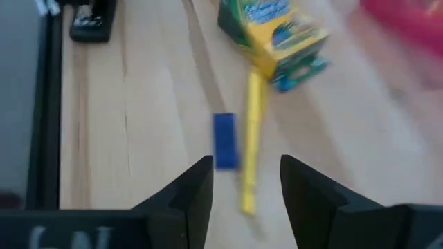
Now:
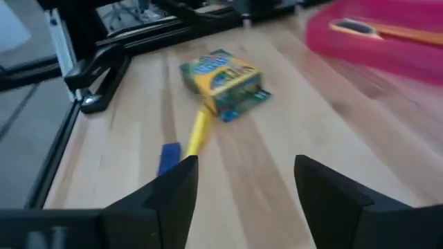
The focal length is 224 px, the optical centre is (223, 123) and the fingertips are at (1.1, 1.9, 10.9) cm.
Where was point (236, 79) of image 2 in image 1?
[302, 40]
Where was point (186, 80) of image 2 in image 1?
[225, 19]
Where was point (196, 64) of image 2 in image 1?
[246, 2]
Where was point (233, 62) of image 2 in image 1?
[295, 13]
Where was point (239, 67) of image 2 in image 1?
[302, 22]
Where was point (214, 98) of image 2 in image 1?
[277, 63]
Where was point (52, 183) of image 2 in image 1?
[61, 147]
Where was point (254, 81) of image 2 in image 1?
[318, 45]
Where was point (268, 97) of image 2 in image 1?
[325, 66]
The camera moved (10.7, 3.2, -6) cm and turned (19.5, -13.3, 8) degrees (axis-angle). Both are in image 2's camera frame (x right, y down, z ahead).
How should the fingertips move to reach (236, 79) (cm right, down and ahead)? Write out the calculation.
In image 1: (302, 40)
Lens distortion: small
With the camera's turn undone = (302, 40) rotated by (-19.5, 13.3, -8) degrees = (350, 101)
Parallax in x = 350 - 236 = 114 px
Pixels from centre = 350 - 223 = 127 px
Depth = (focal length * move right - pixels from centre * move ahead) / parallax = (224 * 10.7 - 127 * (-6)) / 114 = (2396.8 - (-762)) / 114 = 3158.8 / 114 = 27.7 cm
Right of the camera = (x - centre x) * depth / focal length = (236 - 223) * 27.7 / 224 = 1.6 cm
Down from the camera = (y - centre y) * depth / focal length = (79 - 123) * 27.7 / 224 = -5.4 cm
Offset = (right, down, depth) - fingertips = (1.6, -5.4, 27.7) - (1.1, 1.9, 10.9) = (0.5, -7.3, 16.8) cm
Between the fingers? no
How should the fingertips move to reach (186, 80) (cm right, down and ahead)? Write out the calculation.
In image 1: (225, 19)
Lens distortion: small
With the camera's turn undone = (225, 19) rotated by (-19.5, 13.3, -8) degrees = (267, 98)
Parallax in x = 267 - 186 = 81 px
Pixels from centre = 267 - 223 = 44 px
Depth = (focal length * move right - pixels from centre * move ahead) / parallax = (224 * 10.7 - 44 * (-6)) / 81 = (2396.8 - (-264)) / 81 = 2660.8 / 81 = 32.8 cm
Right of the camera = (x - centre x) * depth / focal length = (186 - 223) * 32.8 / 224 = -5.4 cm
Down from the camera = (y - centre y) * depth / focal length = (80 - 123) * 32.8 / 224 = -6.3 cm
Offset = (right, down, depth) - fingertips = (-5.4, -6.3, 32.8) - (1.1, 1.9, 10.9) = (-6.5, -8.2, 21.9) cm
Between the fingers? no
